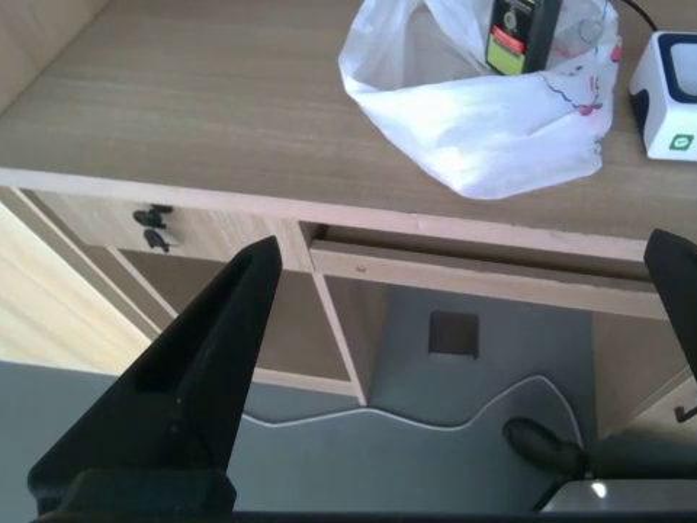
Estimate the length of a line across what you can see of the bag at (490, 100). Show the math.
Actual size ≈ 23.1 cm
Edges: (353, 100), (613, 100)
Apparent size = 613 − 353 = 260 px
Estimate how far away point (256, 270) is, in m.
0.113
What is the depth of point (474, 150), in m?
0.383
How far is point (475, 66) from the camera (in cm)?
52.2
